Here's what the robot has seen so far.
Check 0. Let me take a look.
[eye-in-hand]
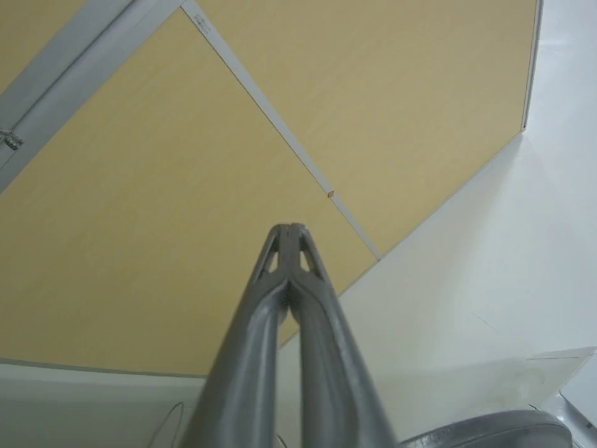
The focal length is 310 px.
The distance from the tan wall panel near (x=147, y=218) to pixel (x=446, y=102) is 74 cm.
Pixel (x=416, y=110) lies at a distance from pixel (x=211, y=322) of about 76 cm.
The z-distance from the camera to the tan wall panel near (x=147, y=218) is 53 cm.
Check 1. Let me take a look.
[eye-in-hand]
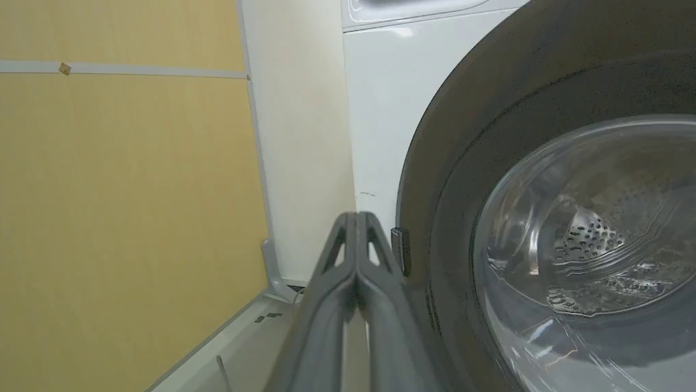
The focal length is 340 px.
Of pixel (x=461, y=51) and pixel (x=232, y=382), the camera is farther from pixel (x=232, y=382).
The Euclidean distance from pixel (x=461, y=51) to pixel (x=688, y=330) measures 42 cm.
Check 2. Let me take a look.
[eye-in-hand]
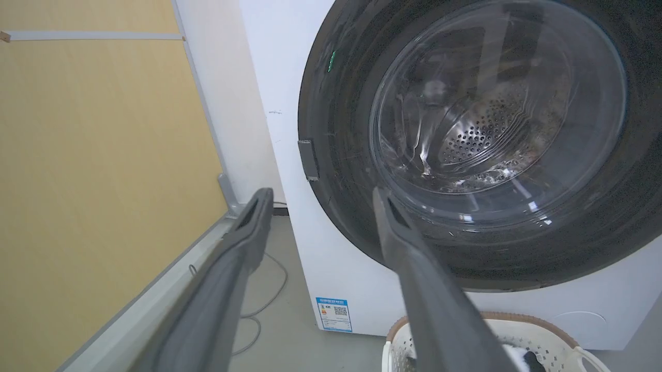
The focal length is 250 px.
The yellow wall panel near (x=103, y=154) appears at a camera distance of 66 cm.
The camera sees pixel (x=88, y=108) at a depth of 62 cm.
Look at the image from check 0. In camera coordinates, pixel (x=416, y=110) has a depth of 72 cm.
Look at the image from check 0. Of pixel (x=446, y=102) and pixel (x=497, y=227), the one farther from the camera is pixel (x=497, y=227).
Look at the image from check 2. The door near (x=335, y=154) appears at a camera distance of 37 cm.
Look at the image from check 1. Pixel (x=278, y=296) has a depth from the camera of 121 cm.
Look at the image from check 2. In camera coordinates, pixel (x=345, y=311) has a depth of 56 cm.
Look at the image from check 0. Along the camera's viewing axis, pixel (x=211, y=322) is 85 cm out.
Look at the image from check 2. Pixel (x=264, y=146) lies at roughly 104 cm from the camera.
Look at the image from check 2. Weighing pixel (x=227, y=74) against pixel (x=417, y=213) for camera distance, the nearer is pixel (x=417, y=213).
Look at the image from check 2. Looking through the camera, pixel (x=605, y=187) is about 31 cm away.
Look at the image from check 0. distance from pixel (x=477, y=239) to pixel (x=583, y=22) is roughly 102 cm
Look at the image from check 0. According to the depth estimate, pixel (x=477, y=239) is 105 cm from the camera.
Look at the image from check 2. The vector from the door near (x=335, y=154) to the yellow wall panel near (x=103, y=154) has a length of 67 cm.
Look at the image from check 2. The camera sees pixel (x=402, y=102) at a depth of 37 cm.
